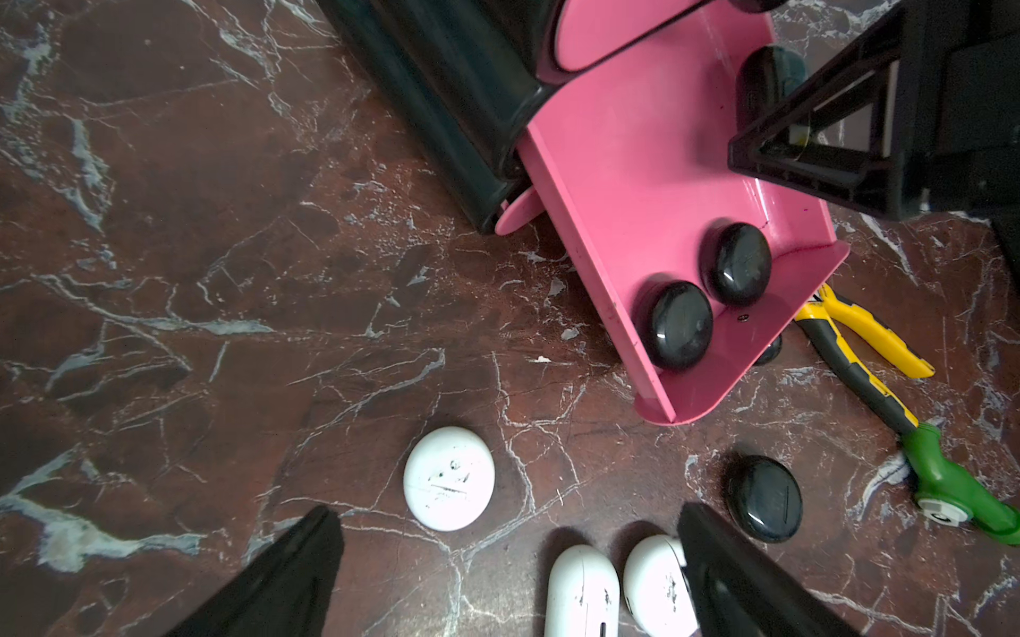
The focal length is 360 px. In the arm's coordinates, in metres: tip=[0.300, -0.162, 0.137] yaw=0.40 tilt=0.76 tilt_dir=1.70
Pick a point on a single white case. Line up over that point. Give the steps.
Single white case: pixel (447, 479)
Where the gripper would land: (463, 468)
Offset right in the picture ≈ -0.008 m
Offset up in the picture ≈ -0.005 m
Picture right, in the arm's axes = (cos(yaw), sin(yaw)) = (cos(0.40), sin(0.40)) = (0.921, 0.389)
Picture up, in the arm's axes = (-sin(yaw), cos(yaw)) = (-0.389, 0.921)
Move = offset right · picture right + offset up · picture up = -0.008 · (0.921, 0.389) + (-0.005) · (-0.389, 0.921) = (-0.005, -0.008) m
New position = tip + move = (0.300, -0.162) + (-0.005, -0.008) = (0.295, -0.170) m
Distance to move = √((-0.005)² + (-0.008)²) = 0.009 m
Already lined up (within 0.02 m)? 0.009 < 0.02, so yes
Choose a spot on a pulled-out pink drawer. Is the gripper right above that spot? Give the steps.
Pulled-out pink drawer: pixel (636, 165)
Where the gripper would land: (463, 468)
Offset right in the picture ≈ 0.090 m
Offset up in the picture ≈ 0.155 m
Picture right, in the arm's axes = (cos(yaw), sin(yaw)) = (cos(0.40), sin(0.40)) = (0.921, 0.389)
Picture up, in the arm's axes = (-sin(yaw), cos(yaw)) = (-0.389, 0.921)
Move = offset right · picture right + offset up · picture up = 0.090 · (0.921, 0.389) + 0.155 · (-0.389, 0.921) = (0.023, 0.178) m
New position = tip + move = (0.300, -0.162) + (0.023, 0.178) = (0.323, 0.016) m
Distance to move = √(0.023² + 0.178²) = 0.179 m
Lined up (within 0.02 m)? 0.179 ≥ 0.02, so no
